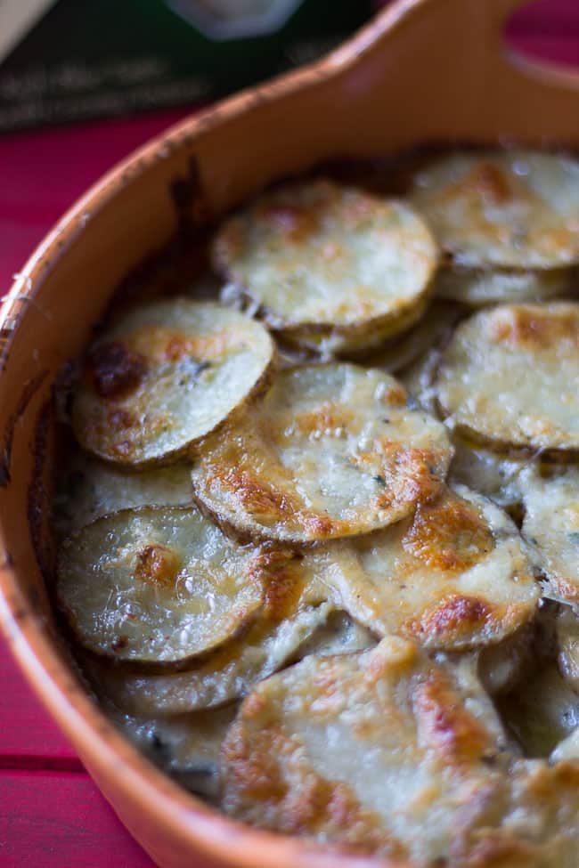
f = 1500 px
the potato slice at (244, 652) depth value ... 31.7 centimetres.
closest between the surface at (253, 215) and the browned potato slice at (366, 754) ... The browned potato slice at (366, 754).
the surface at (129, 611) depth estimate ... 32.2 centimetres.
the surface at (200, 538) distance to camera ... 33.6 centimetres.
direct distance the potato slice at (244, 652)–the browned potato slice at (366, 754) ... 3.7 centimetres.
